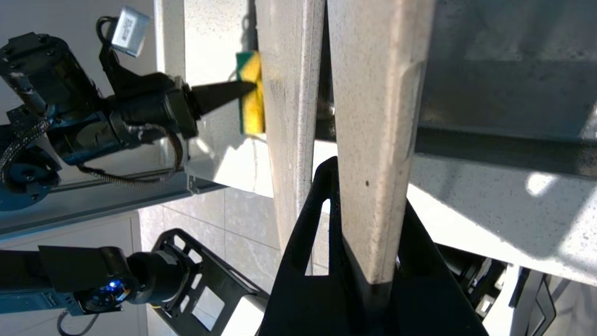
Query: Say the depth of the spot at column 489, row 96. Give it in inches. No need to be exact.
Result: Around 21 inches.
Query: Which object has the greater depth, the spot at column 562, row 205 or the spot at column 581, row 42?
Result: The spot at column 581, row 42.
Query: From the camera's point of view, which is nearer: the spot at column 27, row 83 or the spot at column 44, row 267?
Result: The spot at column 27, row 83.
